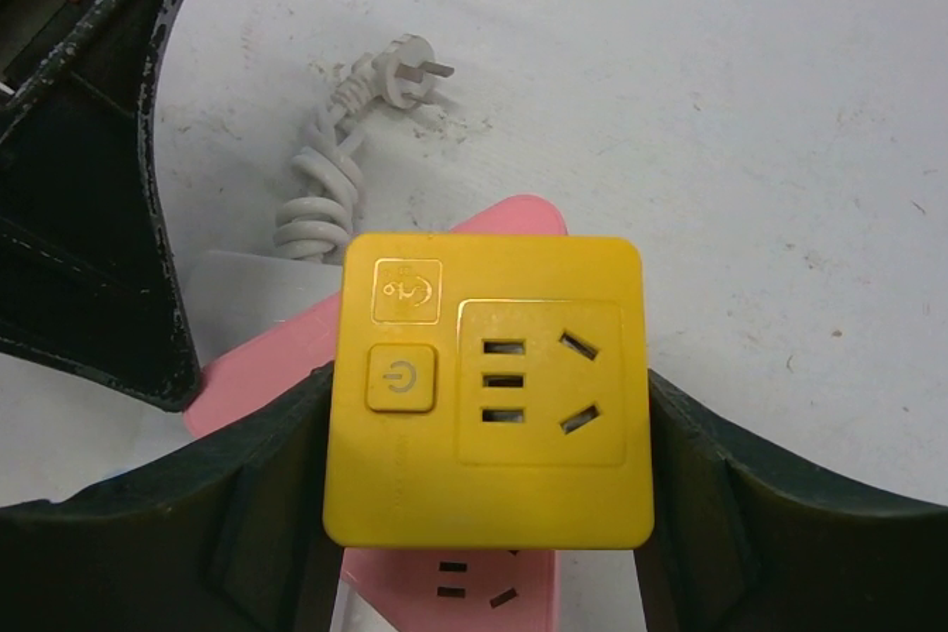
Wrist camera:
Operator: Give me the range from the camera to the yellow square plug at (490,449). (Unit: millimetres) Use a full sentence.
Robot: Relative to the camera, the yellow square plug at (490,449) sits at a depth of 106 millimetres.
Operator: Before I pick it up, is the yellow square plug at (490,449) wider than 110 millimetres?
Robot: No.
